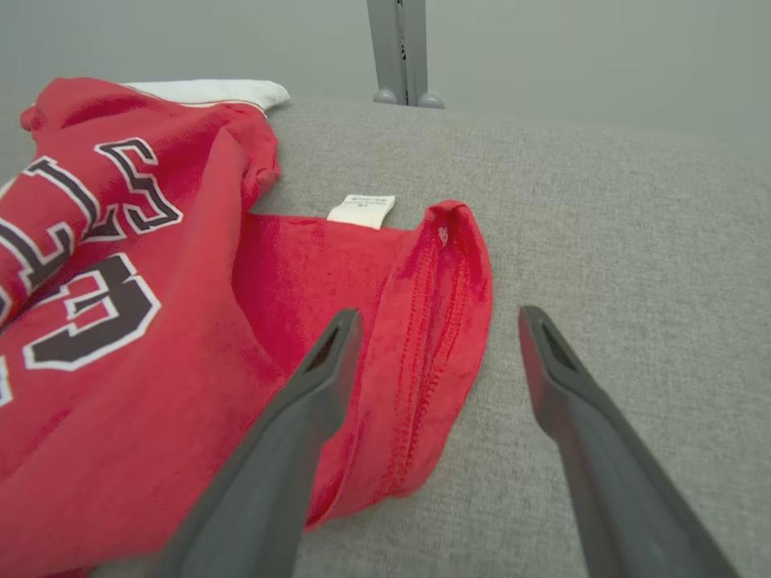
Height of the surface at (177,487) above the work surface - 19 millimetres
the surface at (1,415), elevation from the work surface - 28 millimetres
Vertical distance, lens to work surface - 136 millimetres
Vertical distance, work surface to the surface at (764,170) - 0 millimetres
